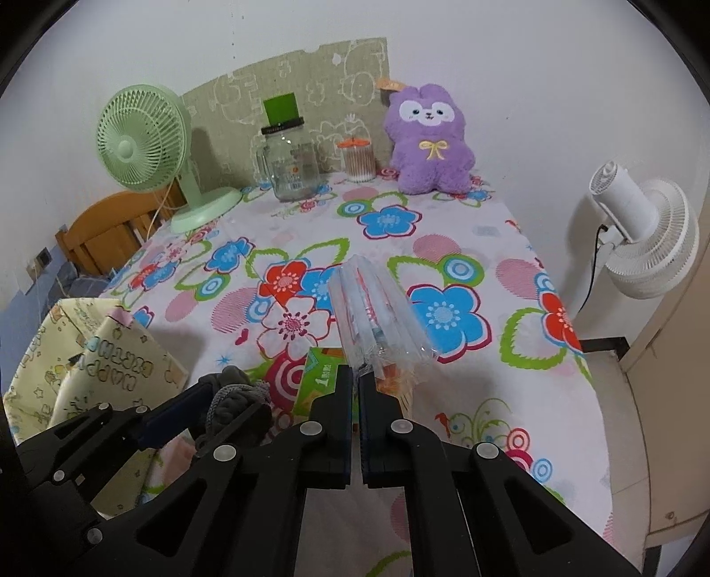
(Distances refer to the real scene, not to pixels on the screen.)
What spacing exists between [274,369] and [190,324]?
0.424 ft

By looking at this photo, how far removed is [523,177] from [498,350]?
1.590ft

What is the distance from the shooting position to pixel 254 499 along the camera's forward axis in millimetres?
49

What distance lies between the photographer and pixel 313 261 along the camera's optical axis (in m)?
0.300

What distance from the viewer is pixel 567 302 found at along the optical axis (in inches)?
26.35

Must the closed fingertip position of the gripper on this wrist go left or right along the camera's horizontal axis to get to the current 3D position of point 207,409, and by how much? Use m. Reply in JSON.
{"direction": "left", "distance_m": 0.084}

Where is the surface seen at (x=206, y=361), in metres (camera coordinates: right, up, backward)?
(-0.133, -0.052, -0.219)

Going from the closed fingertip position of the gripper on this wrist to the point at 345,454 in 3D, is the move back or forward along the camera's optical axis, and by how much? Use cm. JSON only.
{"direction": "back", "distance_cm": 5.7}

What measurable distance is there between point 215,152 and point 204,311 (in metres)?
0.462

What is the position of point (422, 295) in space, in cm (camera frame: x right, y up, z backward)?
(6.2, 0.8, -23.9)

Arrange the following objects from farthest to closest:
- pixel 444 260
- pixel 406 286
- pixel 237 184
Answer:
pixel 237 184 > pixel 444 260 > pixel 406 286

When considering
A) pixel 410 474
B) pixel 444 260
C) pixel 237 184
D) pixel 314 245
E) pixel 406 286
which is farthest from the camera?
pixel 237 184

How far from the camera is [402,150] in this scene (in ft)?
1.218

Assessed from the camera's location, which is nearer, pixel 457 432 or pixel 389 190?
pixel 457 432

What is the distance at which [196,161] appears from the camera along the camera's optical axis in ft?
1.720

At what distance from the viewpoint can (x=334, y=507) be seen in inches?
5.05

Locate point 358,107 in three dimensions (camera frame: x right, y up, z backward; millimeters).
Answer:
(11, 376, -424)

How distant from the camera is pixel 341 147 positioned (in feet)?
1.268

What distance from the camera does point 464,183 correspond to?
1.210 ft

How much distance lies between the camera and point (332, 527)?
4.67 inches

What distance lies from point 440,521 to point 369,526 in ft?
0.362

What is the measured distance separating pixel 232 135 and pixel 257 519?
652 millimetres

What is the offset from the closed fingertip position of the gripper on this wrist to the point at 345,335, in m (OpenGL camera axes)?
(-0.005, 0.020, -0.015)

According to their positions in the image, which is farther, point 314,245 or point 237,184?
point 237,184

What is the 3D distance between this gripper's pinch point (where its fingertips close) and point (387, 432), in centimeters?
5.3

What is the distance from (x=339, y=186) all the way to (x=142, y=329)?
15.72 inches
